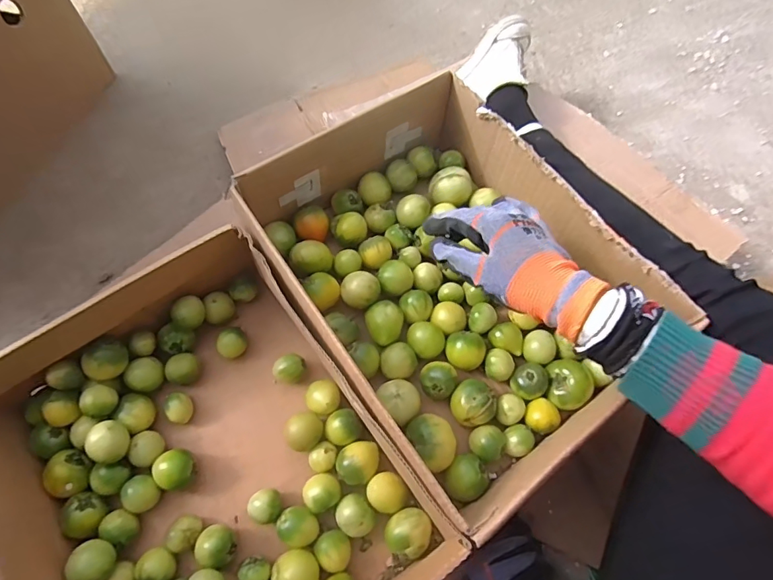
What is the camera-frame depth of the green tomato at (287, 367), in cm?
49.0
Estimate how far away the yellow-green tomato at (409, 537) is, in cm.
43.1
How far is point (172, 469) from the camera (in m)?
0.428
